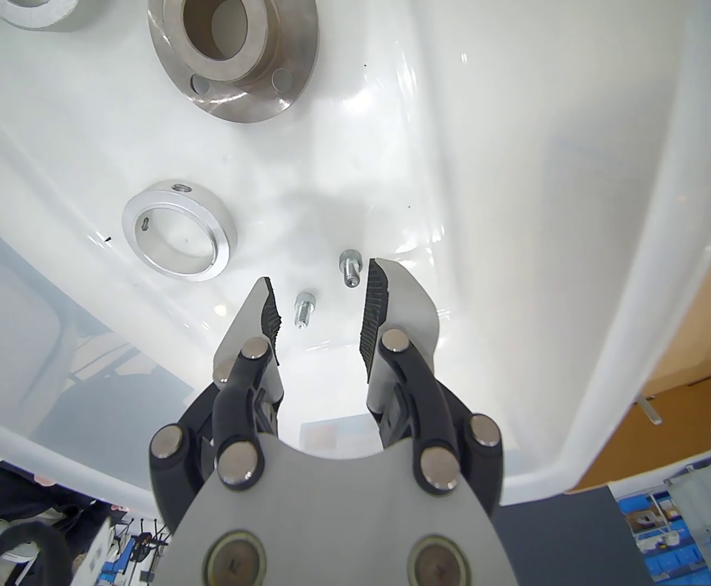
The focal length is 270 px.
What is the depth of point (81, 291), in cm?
16.5
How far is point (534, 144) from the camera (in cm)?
10.9
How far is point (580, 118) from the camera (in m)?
0.101
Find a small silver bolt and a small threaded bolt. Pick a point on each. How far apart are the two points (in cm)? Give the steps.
Small silver bolt: pixel (304, 306), depth ≈ 16.0 cm
Small threaded bolt: pixel (351, 261), depth ≈ 14.3 cm
Offset across the image ≈ 3.7 cm
Depth offset = 16.0 - 14.3 = 1.7 cm
Distance = √(offset across the image² + depth offset²) = √(3.7² + 1.7²) = 4.1 cm
